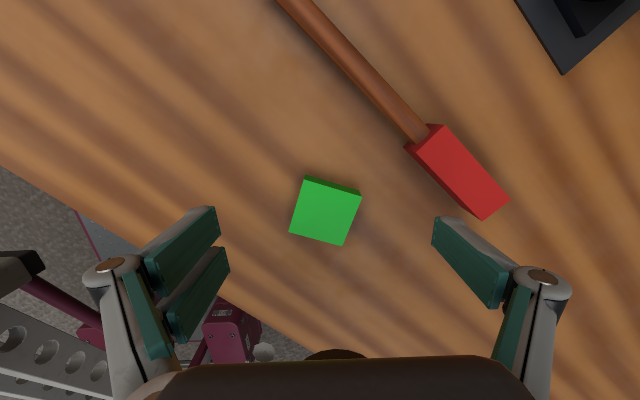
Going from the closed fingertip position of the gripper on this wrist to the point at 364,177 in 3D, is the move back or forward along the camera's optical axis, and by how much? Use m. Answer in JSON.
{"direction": "forward", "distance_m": 0.042}

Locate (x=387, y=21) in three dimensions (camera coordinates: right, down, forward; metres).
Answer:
(0.041, -0.108, 0.137)

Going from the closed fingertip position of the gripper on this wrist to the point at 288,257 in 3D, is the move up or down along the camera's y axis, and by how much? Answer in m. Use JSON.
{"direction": "down", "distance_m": 0.031}

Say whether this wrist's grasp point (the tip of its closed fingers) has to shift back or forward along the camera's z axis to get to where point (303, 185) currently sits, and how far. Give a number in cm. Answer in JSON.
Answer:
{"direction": "forward", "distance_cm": 3.0}

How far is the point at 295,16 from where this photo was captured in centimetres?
12.5

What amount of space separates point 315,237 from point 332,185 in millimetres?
43

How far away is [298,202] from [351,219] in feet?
0.137

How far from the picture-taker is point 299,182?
0.573 ft

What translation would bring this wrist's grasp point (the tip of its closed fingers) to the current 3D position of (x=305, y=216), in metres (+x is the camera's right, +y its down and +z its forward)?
(-0.015, -0.008, 0.039)

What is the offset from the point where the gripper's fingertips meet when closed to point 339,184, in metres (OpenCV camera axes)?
(0.011, -0.032, 0.044)

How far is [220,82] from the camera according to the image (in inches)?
5.86

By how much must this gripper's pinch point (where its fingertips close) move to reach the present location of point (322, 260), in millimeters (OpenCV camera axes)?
(-2, 34, 70)

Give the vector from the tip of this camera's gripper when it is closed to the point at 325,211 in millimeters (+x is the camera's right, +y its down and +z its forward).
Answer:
(0, -12, 37)

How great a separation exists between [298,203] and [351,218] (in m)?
0.041

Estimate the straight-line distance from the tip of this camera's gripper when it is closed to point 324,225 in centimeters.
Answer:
4.2

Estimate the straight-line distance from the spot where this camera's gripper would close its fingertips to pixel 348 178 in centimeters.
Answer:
5.9

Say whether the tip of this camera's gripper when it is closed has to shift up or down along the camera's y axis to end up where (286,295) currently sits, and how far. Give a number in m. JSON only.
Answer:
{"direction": "down", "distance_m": 0.071}

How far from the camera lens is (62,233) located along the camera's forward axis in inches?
41.29

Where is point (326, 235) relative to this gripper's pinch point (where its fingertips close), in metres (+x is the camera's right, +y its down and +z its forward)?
(0.001, 0.007, 0.045)

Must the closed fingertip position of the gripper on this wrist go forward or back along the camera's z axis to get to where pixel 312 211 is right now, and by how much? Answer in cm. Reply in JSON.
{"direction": "forward", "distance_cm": 3.7}
